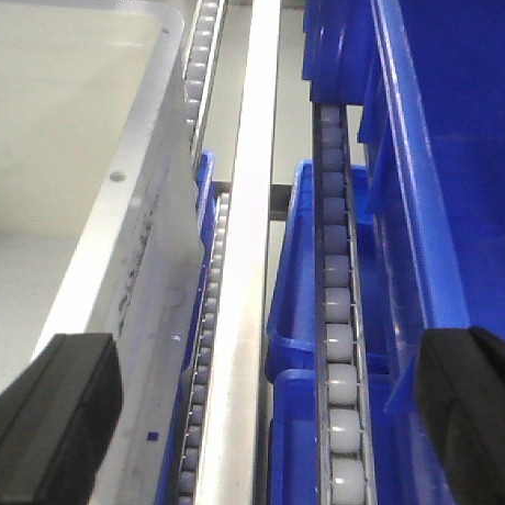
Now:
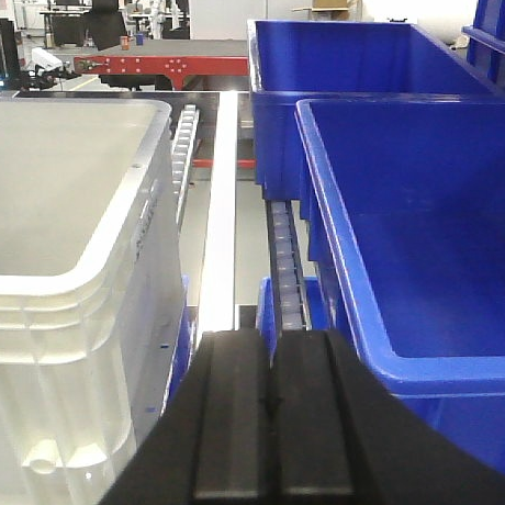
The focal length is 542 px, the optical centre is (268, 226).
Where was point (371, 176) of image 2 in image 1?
[461, 89]
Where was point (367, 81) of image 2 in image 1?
out of view
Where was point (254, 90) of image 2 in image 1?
out of view
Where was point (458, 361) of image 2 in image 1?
out of view
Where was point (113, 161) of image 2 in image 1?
[106, 90]
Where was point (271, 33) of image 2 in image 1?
out of view
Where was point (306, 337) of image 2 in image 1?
on the gripper
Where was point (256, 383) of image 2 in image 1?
on the gripper
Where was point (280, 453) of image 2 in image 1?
on the gripper
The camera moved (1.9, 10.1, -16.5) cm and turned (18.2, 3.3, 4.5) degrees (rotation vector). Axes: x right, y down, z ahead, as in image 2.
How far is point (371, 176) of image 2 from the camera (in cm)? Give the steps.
In image 1: (461, 89)
Lens distortion: small
Without the rotation = (461, 89) rotated by (-18.2, -3.3, -4.5) degrees = (417, 252)
Parallax in y = 252 − 176 = 76 px
Pixels from centre = 252 − 226 = 26 px
Depth = (focal length × move down − pixels from centre × move ahead) / parallax = (542 × 10.1 − 26 × (-16.5)) / 76 = (5474.2 − (-429)) / 76 = 5903.2 / 76 = 77.7 cm
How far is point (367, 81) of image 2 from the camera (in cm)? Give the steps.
In image 1: out of view, so can't triangulate
Estimated depth ≈ 118.2 cm
